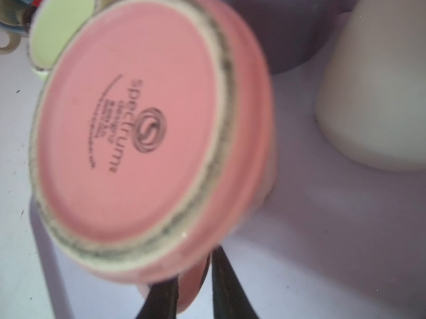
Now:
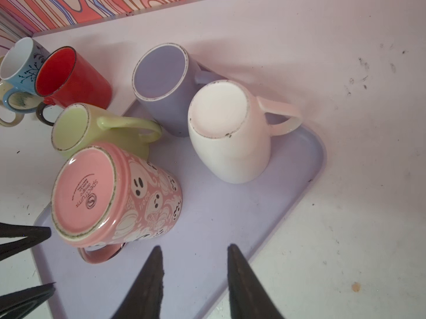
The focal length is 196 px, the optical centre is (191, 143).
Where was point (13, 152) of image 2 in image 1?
[12, 91]
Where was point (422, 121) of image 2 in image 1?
out of view
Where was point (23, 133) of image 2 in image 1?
[22, 64]
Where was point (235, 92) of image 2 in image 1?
out of view
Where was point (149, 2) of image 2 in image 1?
out of view
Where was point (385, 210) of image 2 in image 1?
out of view
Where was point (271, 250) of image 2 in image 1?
out of view
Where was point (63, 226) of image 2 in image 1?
moved
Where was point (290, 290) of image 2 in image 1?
out of view
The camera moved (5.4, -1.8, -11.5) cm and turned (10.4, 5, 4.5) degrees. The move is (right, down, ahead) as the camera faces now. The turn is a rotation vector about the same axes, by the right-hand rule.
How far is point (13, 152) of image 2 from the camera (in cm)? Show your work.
Same point in image 1: (12, 91)
Lens distortion: small
Corrected for the turn = (12, 91) rotated by (-10.4, -5, -4.5) degrees = (-19, 140)
Disparity in x = -19 - 13 = -32 px
Pixels from centre = -19 - 191 = -210 px
Depth = (focal length * move right - pixels from centre * move ahead) / disparity = (196 * 5.4 - (-210) * (-11.5)) / (-32) = (1058.4 - 2415) / (-32) = -1356.6 / (-32) = 42.4 cm
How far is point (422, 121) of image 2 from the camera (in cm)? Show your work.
Same point in image 1: out of view, so can't triangulate
Depth ≈ 19.6 cm
